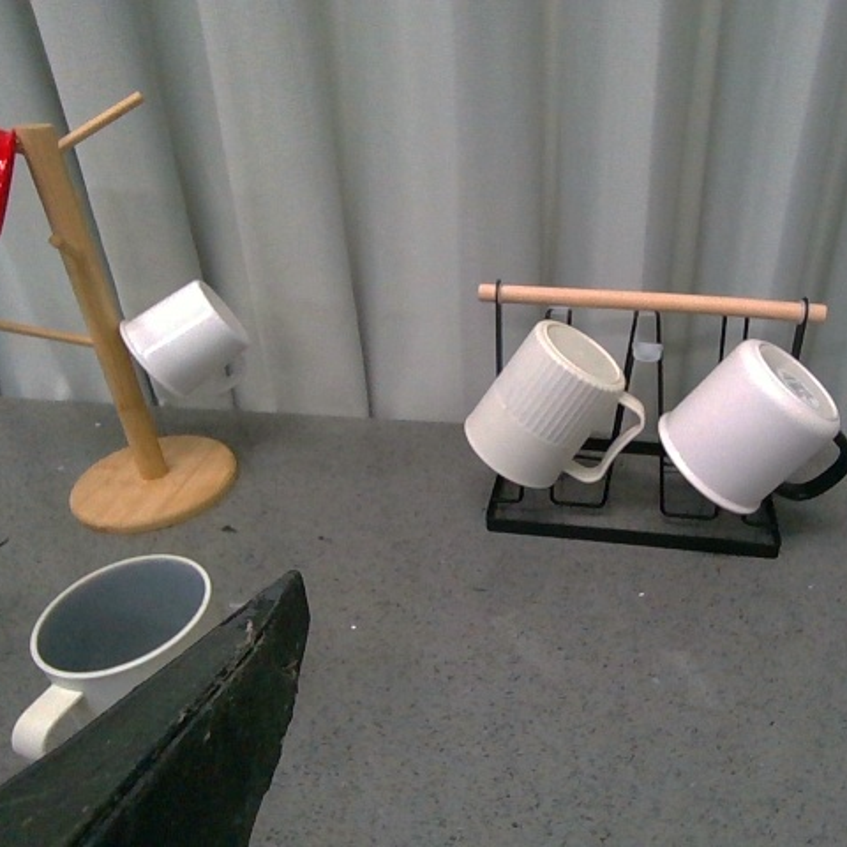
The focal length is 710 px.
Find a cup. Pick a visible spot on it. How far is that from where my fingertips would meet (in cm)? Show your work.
Where the fingertips would meet: pixel (580, 589), depth ≈ 10.0 cm
Cup: pixel (761, 415), depth ≈ 44.1 cm
Ahead = object depth − fingertip depth = 44.1 − 10.0 = 34.1 cm
Right of the fingertips ≈ 14.1 cm
Down from the fingertips ≈ -3.3 cm
Total distance = √(ahead² + right² + down²) = √(34.1² + 14.1² + (-3.3)²) = 37.0 cm
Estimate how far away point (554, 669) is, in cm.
43.5
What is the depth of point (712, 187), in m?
0.602
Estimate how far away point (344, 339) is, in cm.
66.4
